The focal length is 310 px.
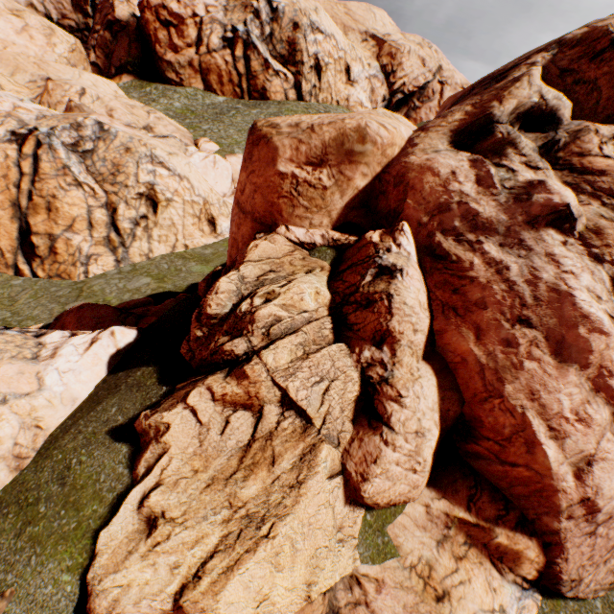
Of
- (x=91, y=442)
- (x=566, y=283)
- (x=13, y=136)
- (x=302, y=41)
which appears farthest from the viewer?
(x=302, y=41)

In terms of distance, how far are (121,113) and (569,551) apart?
39.7 m

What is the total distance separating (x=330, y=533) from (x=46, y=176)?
2124 centimetres

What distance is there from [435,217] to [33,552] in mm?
9233

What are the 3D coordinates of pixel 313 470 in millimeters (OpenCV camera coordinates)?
(106, 2776, 5211)

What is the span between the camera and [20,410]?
6.31 metres

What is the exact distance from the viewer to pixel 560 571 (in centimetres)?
500

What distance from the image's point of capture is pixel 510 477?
537cm

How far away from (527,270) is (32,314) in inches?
760

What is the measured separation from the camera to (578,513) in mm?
4820

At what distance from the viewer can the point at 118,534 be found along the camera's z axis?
4840 millimetres

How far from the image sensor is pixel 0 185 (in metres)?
16.3

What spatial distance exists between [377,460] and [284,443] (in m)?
1.65

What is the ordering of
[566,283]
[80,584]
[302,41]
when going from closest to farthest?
[80,584], [566,283], [302,41]

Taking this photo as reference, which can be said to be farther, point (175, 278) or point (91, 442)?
point (175, 278)

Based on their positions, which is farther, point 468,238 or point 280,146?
point 280,146

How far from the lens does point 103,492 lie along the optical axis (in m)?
5.29

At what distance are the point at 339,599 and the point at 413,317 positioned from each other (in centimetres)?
477

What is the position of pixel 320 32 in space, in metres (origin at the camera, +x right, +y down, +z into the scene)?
(2.28, -45.07, 50.34)

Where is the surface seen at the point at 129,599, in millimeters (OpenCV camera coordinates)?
(-2500, 4104, 4312)

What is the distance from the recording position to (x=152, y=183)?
61.8ft

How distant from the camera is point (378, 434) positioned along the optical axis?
18.1 feet

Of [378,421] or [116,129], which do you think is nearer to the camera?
[378,421]
